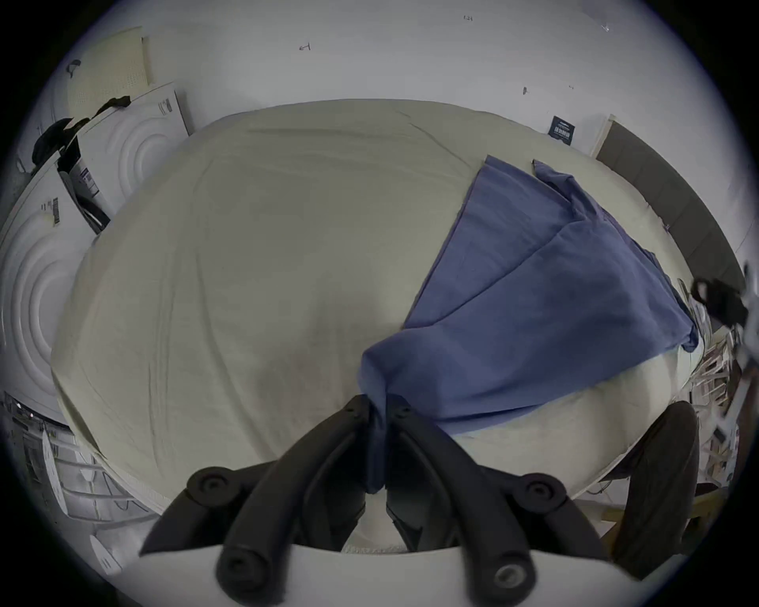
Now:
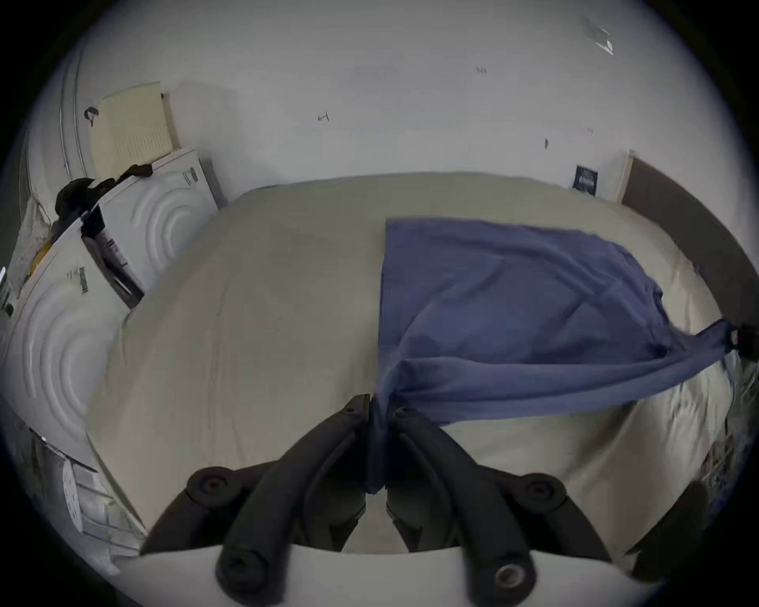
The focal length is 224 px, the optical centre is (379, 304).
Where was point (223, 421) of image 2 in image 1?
[189, 262]
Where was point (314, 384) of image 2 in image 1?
[287, 210]
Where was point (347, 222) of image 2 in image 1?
[323, 121]
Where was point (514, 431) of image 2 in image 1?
[487, 248]
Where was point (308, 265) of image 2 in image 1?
[285, 146]
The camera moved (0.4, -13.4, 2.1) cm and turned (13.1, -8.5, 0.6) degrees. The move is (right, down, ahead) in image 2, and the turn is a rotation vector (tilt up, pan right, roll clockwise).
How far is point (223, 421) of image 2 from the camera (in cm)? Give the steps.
Match in image 1: (189, 262)
Lens distortion: too large to triangulate
Depth ~ 19.5 cm
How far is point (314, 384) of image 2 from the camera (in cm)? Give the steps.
Match in image 1: (287, 210)
Lens distortion: too large to triangulate
Depth ~ 22.5 cm
